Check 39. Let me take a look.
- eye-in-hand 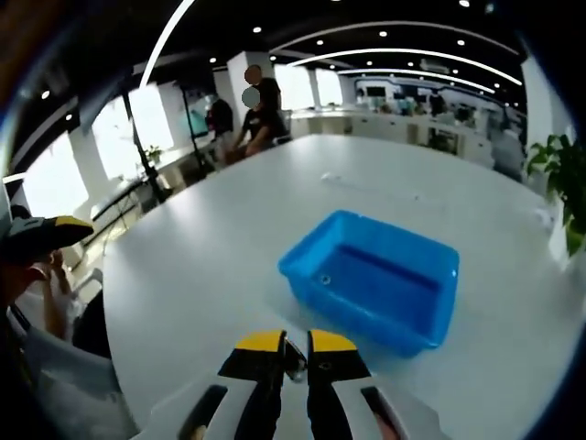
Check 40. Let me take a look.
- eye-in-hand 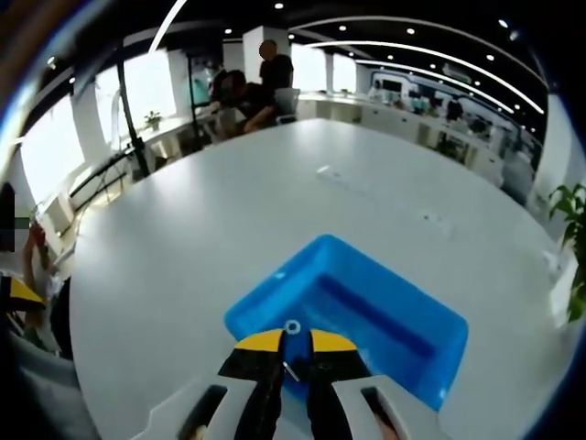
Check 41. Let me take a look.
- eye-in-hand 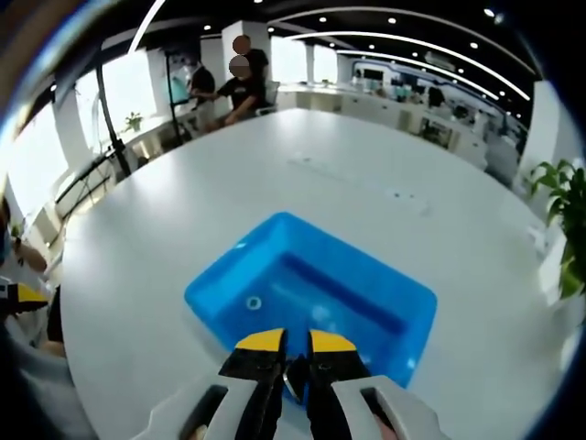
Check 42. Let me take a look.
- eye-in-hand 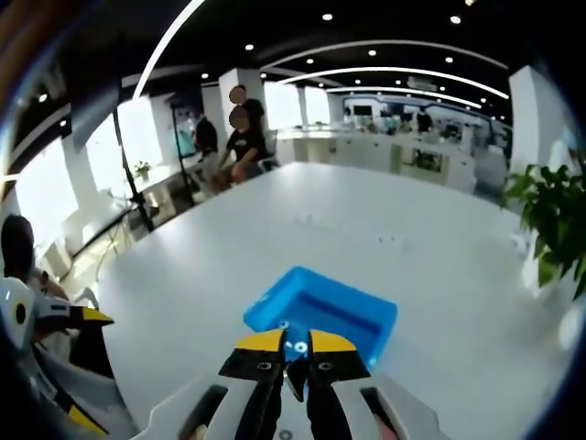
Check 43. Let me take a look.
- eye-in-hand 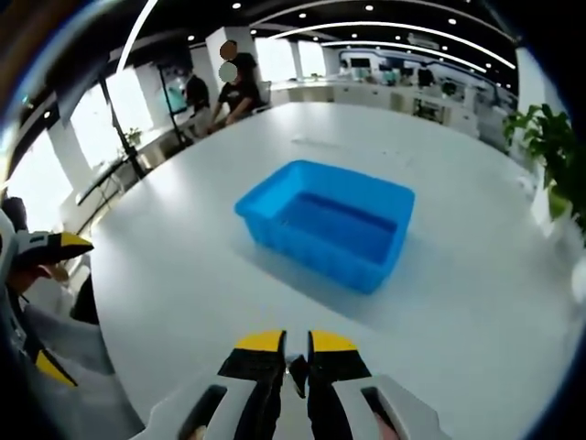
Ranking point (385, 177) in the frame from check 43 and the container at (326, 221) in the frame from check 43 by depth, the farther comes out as point (385, 177) in the frame from check 43.
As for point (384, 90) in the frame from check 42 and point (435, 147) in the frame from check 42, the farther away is point (384, 90) in the frame from check 42.
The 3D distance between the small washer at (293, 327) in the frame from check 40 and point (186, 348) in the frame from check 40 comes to 4 inches.
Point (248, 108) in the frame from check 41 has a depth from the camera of 59 inches.
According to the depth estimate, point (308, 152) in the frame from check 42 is 118 inches from the camera.
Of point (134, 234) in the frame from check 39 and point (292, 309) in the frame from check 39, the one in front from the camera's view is point (292, 309) in the frame from check 39.
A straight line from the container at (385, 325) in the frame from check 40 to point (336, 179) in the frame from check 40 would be 12 inches long.
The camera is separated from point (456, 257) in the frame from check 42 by 13 inches.
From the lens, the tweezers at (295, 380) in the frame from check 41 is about 3 inches away.
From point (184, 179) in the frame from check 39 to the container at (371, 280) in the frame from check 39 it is 101 inches.
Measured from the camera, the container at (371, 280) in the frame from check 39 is 9 inches away.
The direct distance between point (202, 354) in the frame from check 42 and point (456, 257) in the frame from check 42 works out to 21 inches.
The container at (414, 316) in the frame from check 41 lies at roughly 5 inches from the camera.
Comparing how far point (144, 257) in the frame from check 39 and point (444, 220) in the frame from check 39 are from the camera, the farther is point (144, 257) in the frame from check 39.
